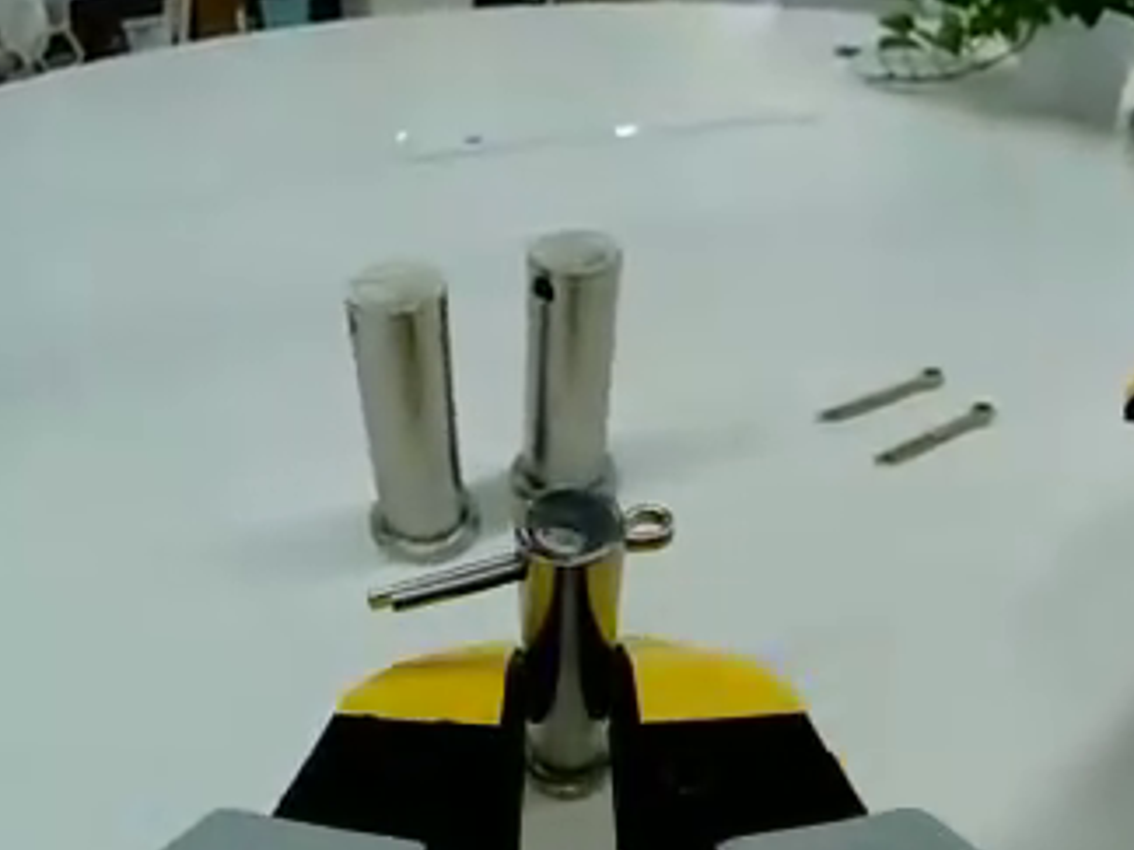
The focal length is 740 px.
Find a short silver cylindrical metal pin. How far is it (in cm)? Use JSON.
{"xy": [400, 302], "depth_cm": 13.4}
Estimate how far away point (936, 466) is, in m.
0.188
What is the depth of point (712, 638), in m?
0.143
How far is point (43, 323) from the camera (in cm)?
24.3
